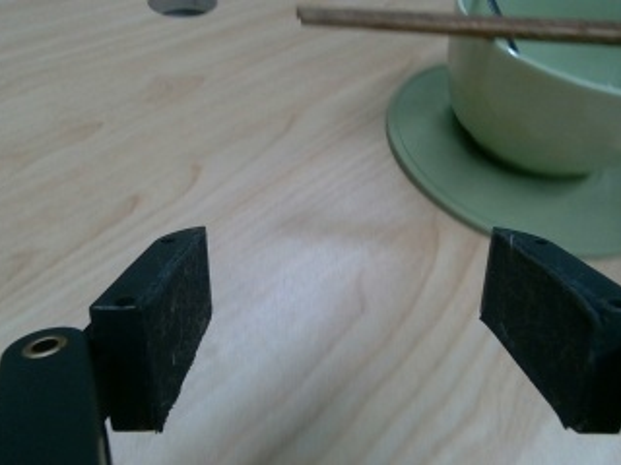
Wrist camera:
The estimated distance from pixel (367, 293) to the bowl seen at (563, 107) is 109 millimeters.
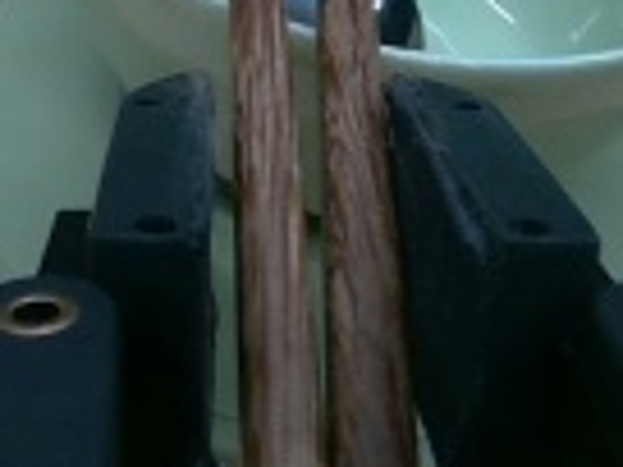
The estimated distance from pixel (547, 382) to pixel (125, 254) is 33 millimeters.
